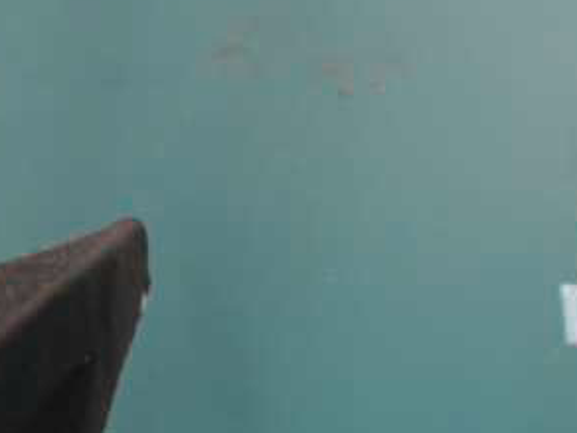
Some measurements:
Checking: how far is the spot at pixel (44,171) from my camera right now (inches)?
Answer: About 13.3 inches from the camera.
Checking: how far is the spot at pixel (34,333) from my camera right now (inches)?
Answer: About 4.5 inches from the camera.
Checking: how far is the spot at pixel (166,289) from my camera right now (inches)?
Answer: About 12.7 inches from the camera.
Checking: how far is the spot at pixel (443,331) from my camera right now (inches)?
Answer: About 12.8 inches from the camera.
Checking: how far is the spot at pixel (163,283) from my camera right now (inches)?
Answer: About 12.7 inches from the camera.
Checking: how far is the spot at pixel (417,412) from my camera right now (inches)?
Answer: About 12.3 inches from the camera.
